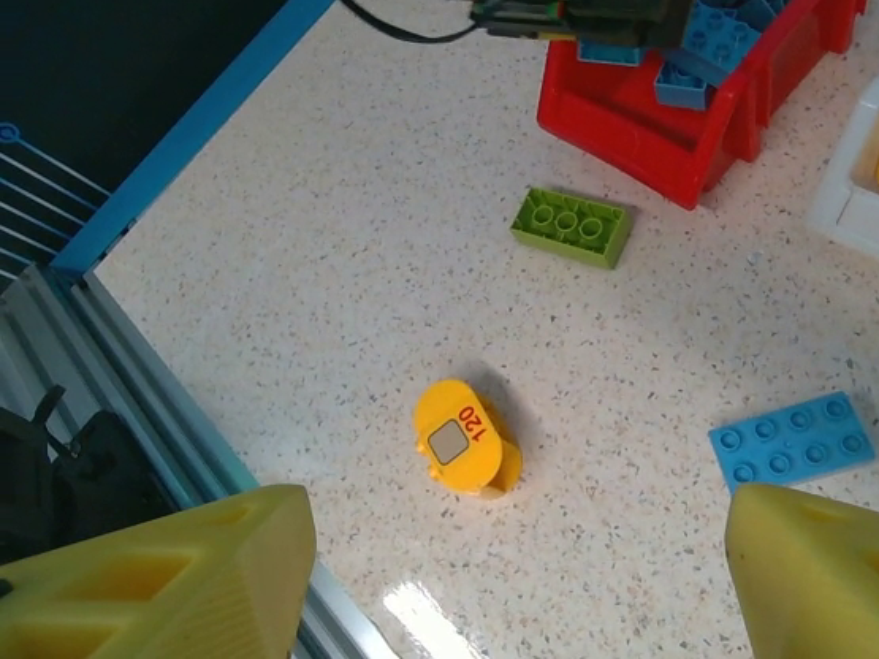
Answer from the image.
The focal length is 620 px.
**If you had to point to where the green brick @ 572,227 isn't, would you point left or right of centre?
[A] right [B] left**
[B]

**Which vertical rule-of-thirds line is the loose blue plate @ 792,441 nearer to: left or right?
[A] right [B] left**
[A]

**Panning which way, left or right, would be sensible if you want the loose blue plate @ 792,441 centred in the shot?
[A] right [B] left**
[A]

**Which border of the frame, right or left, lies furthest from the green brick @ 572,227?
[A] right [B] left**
[B]

